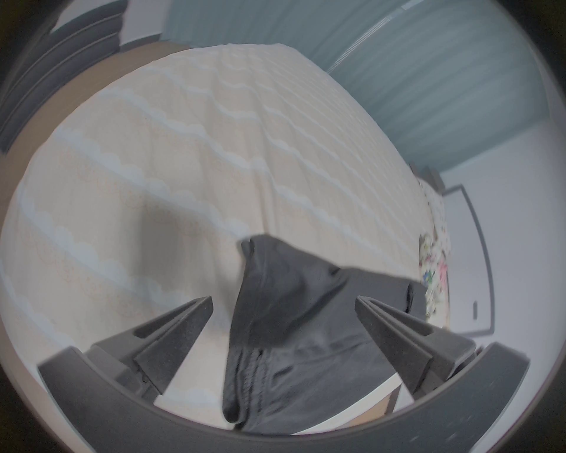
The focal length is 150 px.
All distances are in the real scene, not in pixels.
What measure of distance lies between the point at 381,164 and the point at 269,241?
0.558m

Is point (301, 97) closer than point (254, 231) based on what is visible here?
No

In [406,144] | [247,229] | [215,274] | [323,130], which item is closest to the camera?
[215,274]

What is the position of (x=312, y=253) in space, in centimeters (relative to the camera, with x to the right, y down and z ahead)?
(3.5, 3.1, 17.2)

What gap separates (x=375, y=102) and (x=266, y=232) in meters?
1.592

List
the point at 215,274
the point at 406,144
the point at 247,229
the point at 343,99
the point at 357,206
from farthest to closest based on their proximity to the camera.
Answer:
the point at 406,144 > the point at 343,99 > the point at 357,206 > the point at 247,229 > the point at 215,274

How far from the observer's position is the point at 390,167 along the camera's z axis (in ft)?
1.842

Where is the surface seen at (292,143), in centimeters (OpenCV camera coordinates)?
(1.6, -12.8, 21.7)

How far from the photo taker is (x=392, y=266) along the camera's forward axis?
0.288 m

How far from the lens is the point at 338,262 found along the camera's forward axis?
19.2 centimetres

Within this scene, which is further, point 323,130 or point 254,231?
point 323,130

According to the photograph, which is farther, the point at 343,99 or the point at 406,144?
the point at 406,144

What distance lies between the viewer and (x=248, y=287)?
12.1 cm

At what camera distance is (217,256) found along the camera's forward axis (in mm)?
118

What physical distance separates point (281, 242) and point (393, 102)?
1647mm

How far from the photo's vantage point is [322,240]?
187mm

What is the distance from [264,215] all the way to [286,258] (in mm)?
48

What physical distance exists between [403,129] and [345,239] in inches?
66.51

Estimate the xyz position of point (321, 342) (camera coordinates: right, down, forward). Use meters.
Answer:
(0.043, 0.126, 0.138)

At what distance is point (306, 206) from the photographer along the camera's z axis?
19.0 centimetres

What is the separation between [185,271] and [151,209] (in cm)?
5.7

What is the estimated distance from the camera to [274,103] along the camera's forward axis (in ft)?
0.755

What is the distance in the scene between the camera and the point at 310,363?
0.126 metres
